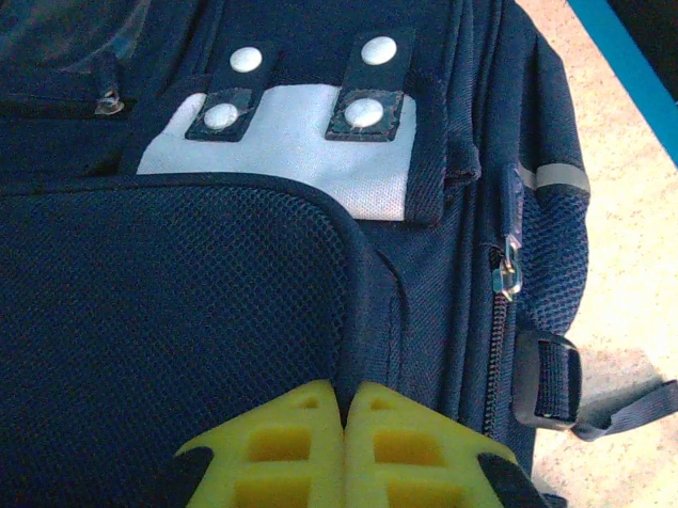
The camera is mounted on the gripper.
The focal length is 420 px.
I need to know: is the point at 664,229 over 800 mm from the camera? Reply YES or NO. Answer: NO.
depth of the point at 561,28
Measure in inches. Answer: Roughly 16.9 in.
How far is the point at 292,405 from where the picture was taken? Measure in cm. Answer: Roughly 7.8 cm.
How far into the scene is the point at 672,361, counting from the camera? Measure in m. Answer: Roughly 0.346 m.
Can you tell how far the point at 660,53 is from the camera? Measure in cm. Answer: Roughly 45.9 cm.
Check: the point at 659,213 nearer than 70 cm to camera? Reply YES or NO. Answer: YES.
